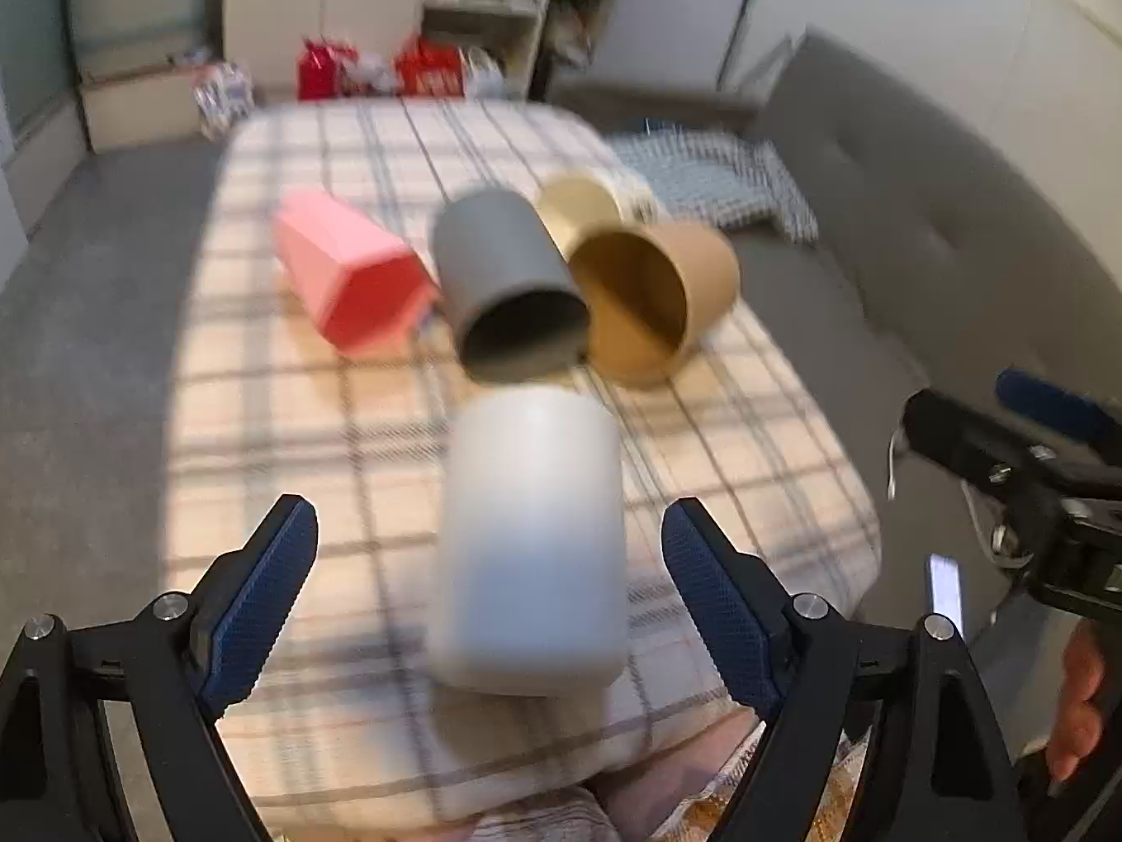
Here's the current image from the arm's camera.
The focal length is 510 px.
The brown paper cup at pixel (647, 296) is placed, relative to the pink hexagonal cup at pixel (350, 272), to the right in this shot.
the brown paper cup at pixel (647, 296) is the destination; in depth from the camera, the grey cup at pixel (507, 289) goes farther
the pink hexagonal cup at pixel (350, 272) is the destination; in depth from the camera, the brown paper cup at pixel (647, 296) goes closer
